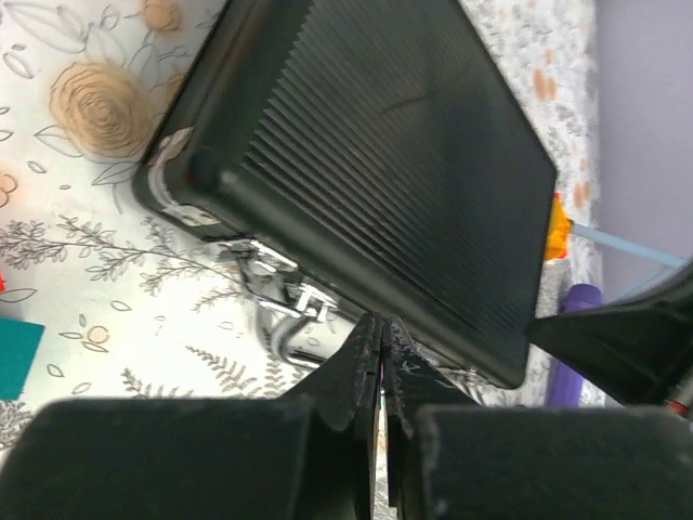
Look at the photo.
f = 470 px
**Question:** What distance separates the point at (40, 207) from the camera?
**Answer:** 7.3 in

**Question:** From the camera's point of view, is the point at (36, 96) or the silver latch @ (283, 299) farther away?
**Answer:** the silver latch @ (283, 299)

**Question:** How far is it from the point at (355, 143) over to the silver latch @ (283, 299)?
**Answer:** 3.3 in

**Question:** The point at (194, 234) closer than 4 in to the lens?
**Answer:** no

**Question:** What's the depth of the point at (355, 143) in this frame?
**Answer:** 8.5 in

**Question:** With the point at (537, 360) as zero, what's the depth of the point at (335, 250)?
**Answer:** -12.4 in

